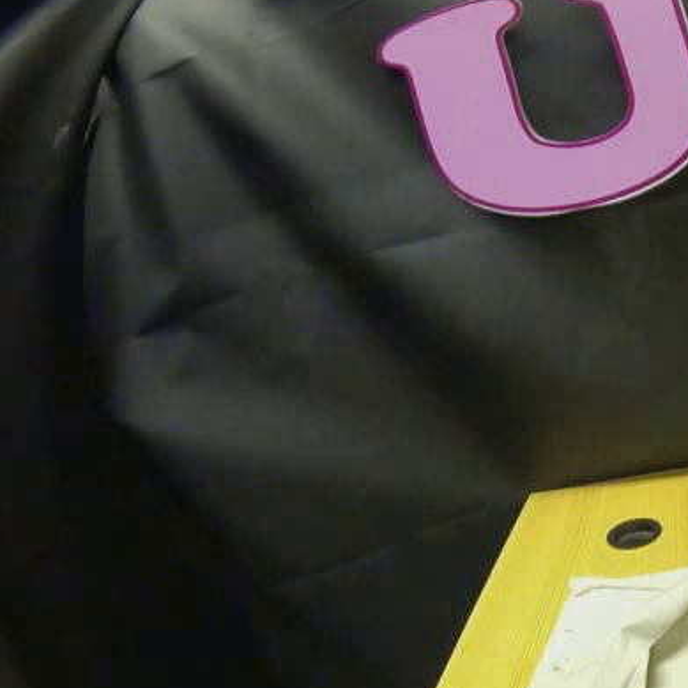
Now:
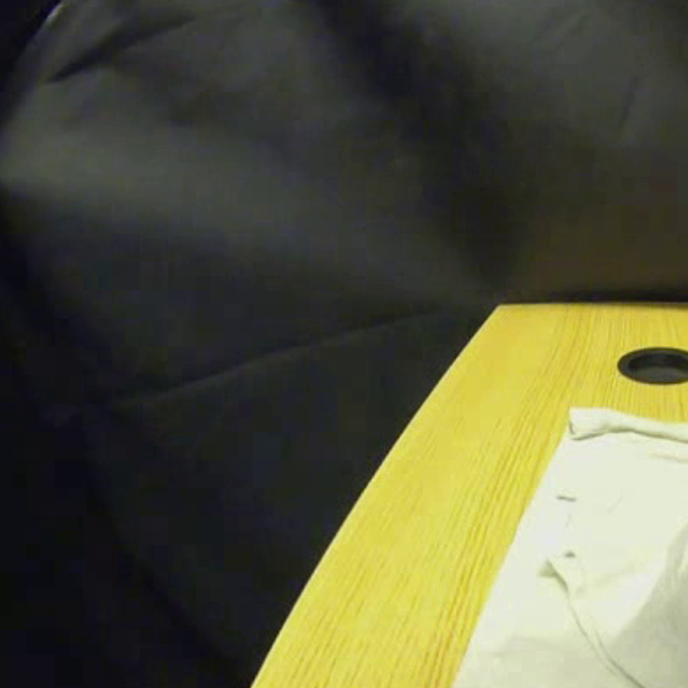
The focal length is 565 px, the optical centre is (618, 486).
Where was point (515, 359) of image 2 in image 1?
[543, 539]
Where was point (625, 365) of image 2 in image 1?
[611, 536]
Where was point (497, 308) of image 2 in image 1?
[529, 498]
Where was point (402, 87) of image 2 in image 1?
[423, 353]
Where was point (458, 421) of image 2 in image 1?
[512, 587]
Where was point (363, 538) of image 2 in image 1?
[465, 661]
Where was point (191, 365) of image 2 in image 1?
[319, 554]
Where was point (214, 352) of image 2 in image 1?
[335, 545]
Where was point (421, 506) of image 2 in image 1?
[495, 641]
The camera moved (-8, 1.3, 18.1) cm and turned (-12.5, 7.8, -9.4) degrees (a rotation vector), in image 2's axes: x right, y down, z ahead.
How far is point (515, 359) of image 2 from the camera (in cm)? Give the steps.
In image 1: (543, 539)
Lens distortion: too large to triangulate
Estimated depth ≈ 35.2 cm
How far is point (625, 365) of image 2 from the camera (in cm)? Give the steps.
In image 1: (611, 536)
Lens distortion: too large to triangulate
Estimated depth ≈ 33.9 cm
